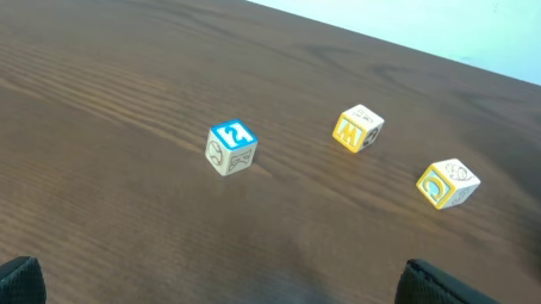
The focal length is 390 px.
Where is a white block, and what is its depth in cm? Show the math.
Location: (359, 124)
Edges: (345, 145), (369, 110)
Size in pixels = sqrt((369 - 345)**2 + (145 - 110)**2) = 42 px
True size ~ 4.0 cm
Distance = focal length * true size / size in pixels = 390 * 4.0 / 42 = 37.1 cm
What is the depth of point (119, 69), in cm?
40.4
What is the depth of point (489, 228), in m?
0.323
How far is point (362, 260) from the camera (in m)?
0.279
